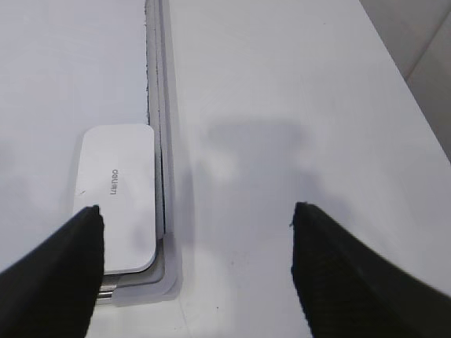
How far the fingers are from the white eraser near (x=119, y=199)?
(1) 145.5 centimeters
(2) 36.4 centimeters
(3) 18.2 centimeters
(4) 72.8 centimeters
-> (3) 18.2 centimeters
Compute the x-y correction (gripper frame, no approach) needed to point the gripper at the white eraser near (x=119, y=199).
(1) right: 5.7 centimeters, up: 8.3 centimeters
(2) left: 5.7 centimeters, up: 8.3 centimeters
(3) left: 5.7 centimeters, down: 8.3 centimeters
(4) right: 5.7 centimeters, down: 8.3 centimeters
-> (3) left: 5.7 centimeters, down: 8.3 centimeters
